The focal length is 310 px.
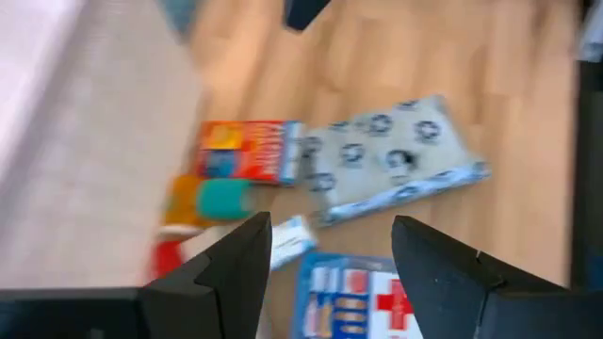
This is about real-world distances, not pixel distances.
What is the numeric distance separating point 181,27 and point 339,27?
24.3 centimetres

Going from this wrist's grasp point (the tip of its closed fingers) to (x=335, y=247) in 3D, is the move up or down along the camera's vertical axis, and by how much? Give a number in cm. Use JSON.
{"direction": "down", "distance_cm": 6.6}

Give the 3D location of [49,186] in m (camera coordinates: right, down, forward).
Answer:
(-0.176, 0.010, 0.208)

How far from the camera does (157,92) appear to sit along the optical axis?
0.308m

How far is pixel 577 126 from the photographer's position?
14.42 inches

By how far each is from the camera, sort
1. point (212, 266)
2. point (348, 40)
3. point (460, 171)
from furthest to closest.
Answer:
point (348, 40), point (460, 171), point (212, 266)

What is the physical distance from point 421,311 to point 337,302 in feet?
0.783

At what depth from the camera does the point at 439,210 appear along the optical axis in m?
0.353

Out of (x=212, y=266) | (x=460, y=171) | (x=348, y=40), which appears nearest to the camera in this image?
(x=212, y=266)

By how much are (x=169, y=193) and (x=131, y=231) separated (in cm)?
6.4

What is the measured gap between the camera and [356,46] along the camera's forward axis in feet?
1.423

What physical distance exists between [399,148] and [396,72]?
0.139 m

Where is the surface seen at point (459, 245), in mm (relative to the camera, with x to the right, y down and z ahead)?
(41, 19, 80)

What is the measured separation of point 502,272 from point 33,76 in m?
0.251

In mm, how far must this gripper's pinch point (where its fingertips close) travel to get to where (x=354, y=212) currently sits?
229

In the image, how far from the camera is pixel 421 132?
0.338m

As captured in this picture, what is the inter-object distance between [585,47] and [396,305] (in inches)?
16.31

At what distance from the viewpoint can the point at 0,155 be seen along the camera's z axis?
0.174 m

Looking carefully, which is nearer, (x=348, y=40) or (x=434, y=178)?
(x=434, y=178)

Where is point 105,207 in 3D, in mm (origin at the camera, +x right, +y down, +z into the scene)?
(-175, 31, 267)

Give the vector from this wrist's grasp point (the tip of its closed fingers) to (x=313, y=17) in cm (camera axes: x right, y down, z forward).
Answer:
(-0.5, -11.0, 6.8)

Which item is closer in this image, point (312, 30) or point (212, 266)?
point (212, 266)

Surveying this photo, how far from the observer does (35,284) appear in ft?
0.694

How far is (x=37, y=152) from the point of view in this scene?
194 millimetres

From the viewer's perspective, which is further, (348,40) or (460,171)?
(348,40)

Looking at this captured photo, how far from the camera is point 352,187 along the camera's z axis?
1.099 ft

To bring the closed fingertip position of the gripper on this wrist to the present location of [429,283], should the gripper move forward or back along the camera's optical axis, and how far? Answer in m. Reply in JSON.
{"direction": "back", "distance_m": 0.029}
